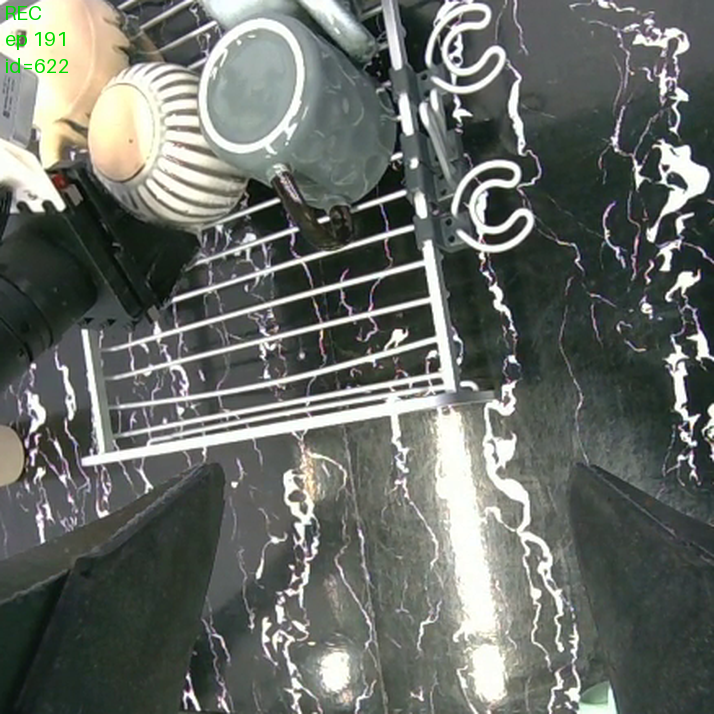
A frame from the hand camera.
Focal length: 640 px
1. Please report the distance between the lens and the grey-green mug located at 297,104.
Roughly 33.0 cm.
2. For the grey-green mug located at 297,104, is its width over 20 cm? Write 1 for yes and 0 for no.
0
